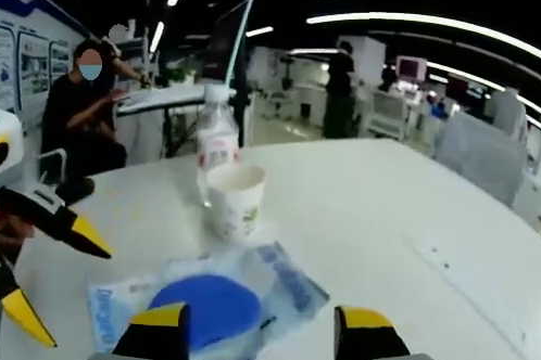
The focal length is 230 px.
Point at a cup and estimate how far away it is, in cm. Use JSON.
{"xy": [234, 183], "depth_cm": 29.1}
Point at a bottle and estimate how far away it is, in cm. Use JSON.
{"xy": [217, 129], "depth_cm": 28.0}
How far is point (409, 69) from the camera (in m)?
2.25
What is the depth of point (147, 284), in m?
0.21
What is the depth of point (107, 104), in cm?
112.1
